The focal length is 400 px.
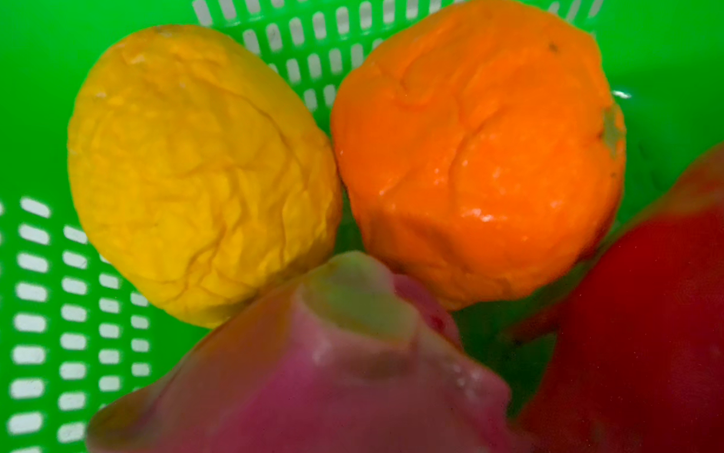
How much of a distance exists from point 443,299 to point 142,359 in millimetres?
93

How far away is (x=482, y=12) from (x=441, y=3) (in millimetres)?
39

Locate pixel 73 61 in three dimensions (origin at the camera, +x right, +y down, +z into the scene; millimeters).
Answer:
(-76, -41, 102)

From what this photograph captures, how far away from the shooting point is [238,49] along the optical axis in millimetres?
98

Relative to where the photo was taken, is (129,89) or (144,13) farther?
(144,13)

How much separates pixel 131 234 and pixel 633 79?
0.173 m

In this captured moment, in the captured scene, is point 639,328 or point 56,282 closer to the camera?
point 639,328

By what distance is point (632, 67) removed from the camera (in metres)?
0.155

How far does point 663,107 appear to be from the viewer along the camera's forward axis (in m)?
0.159

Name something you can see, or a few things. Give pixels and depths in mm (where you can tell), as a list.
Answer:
- dragon fruit [318,438]
- lemon [195,174]: 78 mm

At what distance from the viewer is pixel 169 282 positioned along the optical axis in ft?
0.272

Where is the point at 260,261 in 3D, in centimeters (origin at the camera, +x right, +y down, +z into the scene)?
(-2.3, 0.8, 8.8)

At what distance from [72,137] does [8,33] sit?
0.033 meters

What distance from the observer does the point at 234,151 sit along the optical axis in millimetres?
83

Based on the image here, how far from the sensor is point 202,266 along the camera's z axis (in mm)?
83

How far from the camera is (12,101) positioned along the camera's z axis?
9.3 cm

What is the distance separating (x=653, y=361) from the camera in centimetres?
6.8

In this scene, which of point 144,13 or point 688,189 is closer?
point 688,189
